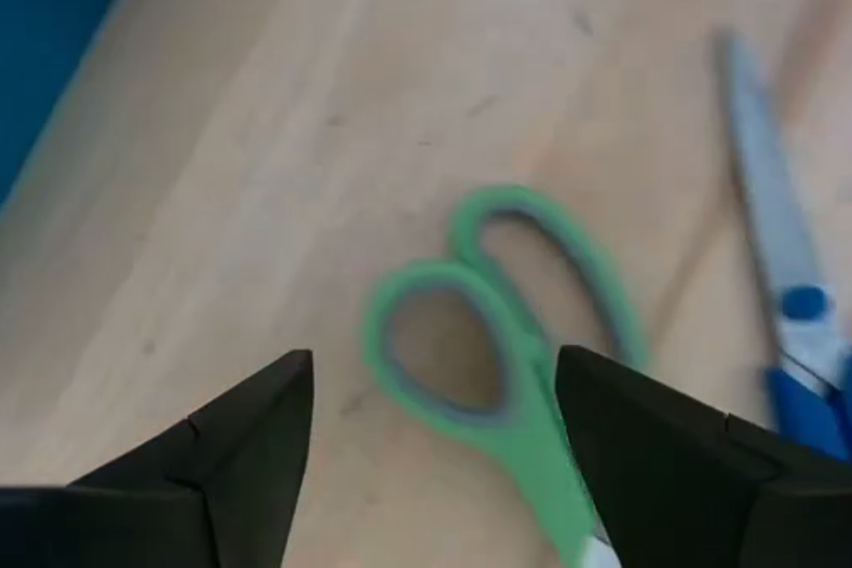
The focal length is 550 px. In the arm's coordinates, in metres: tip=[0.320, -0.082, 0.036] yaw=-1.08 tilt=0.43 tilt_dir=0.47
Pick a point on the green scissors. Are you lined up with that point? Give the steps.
Green scissors: pixel (514, 430)
Spot straight below the gripper: (416, 349)
Offset right in the image ≈ 0.025 m
Offset up in the image ≈ -0.020 m
Image right, in the arm's axes = (cos(yaw), sin(yaw)) = (cos(-1.08), sin(-1.08)) = (0.471, -0.882)
Image up, in the arm's axes = (-sin(yaw), cos(yaw)) = (0.882, 0.471)
Move = offset right * image right + offset up * image up = 0.025 * (0.471, -0.882) + (-0.020) * (0.882, 0.471) = (-0.006, -0.031) m
New position = tip + move = (0.320, -0.082) + (-0.006, -0.031) = (0.314, -0.113) m
Length of the move = sqrt((-0.006)^2 + (-0.031)^2) = 0.032 m
Lined up (within 0.02 m)? 0.032 >= 0.02, so no
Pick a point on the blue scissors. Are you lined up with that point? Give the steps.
Blue scissors: pixel (841, 416)
Spot straight below the gripper: (416, 349)
Offset right in the image ≈ 0.112 m
Offset up in the image ≈ -0.018 m
Image right, in the arm's axes = (cos(yaw), sin(yaw)) = (cos(-1.08), sin(-1.08)) = (0.471, -0.882)
Image up, in the arm's axes = (-sin(yaw), cos(yaw)) = (0.882, 0.471)
Move = offset right * image right + offset up * image up = 0.112 * (0.471, -0.882) + (-0.018) * (0.882, 0.471) = (0.037, -0.107) m
New position = tip + move = (0.320, -0.082) + (0.037, -0.107) = (0.357, -0.189) m
Length of the move = sqrt(0.037^2 + (-0.107)^2) = 0.113 m
Lined up (within 0.02 m)? 0.113 >= 0.02, so no
